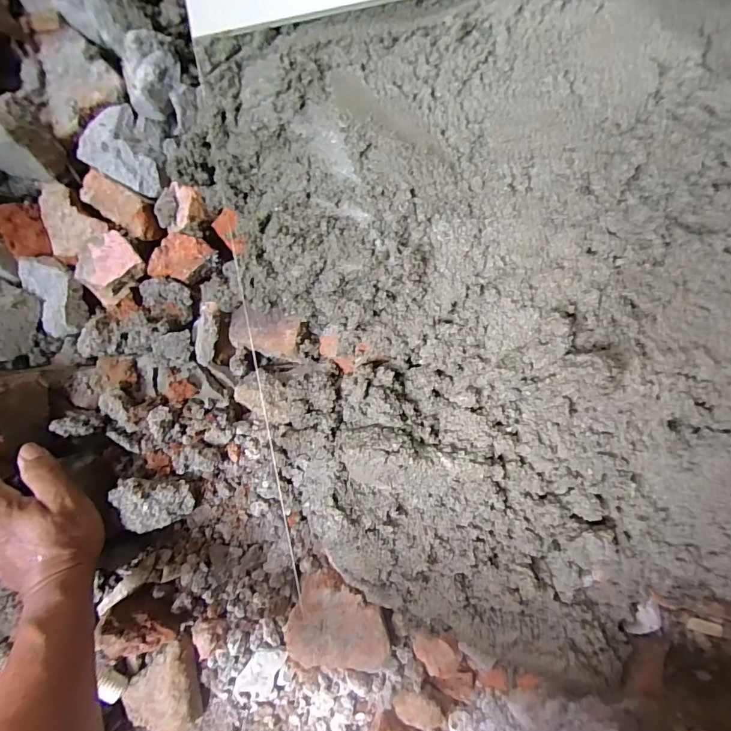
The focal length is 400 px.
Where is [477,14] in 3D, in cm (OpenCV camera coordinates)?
(8.4, -26.5, 30.1)

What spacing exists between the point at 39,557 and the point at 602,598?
1.469 ft

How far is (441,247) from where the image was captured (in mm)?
314

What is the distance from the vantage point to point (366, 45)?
301mm

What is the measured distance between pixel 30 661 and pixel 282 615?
0.620ft

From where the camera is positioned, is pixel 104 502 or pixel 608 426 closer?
pixel 608 426

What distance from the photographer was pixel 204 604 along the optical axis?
385mm

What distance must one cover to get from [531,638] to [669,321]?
27.3 cm

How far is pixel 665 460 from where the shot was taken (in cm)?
30.8

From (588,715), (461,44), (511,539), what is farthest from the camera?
(588,715)

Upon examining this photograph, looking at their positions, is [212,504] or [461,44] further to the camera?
[212,504]

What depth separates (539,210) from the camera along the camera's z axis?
1.002 ft

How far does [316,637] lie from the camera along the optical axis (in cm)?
35.4

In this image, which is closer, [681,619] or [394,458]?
[394,458]

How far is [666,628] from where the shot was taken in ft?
1.164

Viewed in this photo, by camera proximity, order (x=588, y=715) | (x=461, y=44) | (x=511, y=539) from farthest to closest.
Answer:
(x=588, y=715) > (x=511, y=539) > (x=461, y=44)

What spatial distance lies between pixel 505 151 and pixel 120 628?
19.78 inches

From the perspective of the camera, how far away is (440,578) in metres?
0.342

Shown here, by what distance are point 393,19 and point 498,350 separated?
0.269 m

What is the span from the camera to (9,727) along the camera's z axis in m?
0.220

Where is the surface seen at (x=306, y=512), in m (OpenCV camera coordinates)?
(-0.050, 0.126, 0.340)

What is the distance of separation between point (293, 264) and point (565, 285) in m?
0.211

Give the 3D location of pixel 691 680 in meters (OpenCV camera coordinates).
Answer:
(0.292, 0.283, 0.358)
